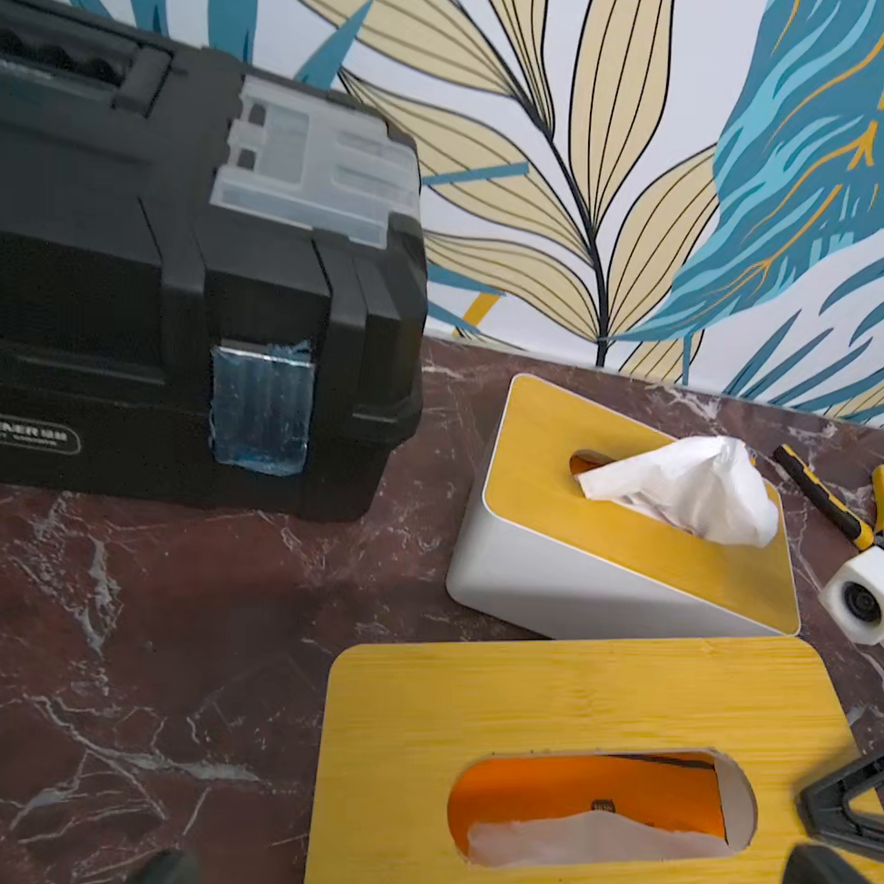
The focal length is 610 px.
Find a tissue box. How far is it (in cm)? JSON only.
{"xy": [567, 564], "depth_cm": 35.7}
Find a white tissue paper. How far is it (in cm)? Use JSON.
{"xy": [694, 481], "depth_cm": 35.8}
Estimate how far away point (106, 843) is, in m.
0.28
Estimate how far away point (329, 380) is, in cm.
30.4
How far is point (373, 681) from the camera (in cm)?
24.2
